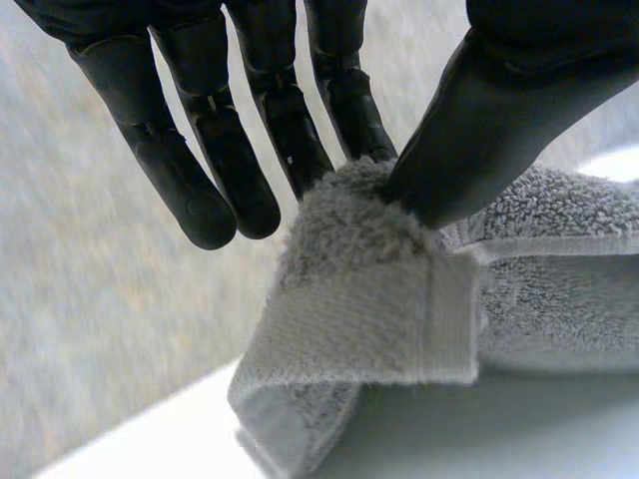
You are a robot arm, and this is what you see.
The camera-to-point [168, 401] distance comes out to 53 centimeters.
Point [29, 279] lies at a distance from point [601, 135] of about 107 centimeters.
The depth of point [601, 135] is 84 centimeters.
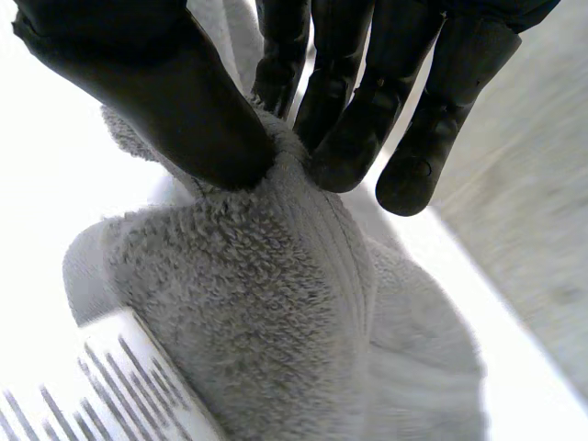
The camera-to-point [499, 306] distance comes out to 50 centimeters.
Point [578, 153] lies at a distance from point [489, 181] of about 11 centimeters.
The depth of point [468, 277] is 51 centimeters.
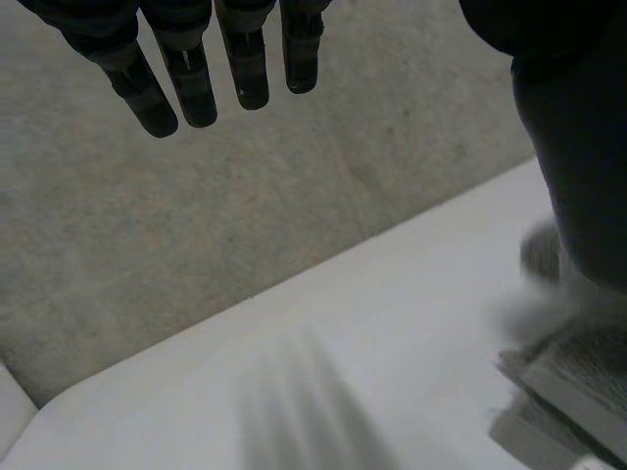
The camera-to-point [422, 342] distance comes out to 34 centimeters.
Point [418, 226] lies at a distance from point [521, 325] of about 32 centimeters.
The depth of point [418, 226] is 61 centimeters.
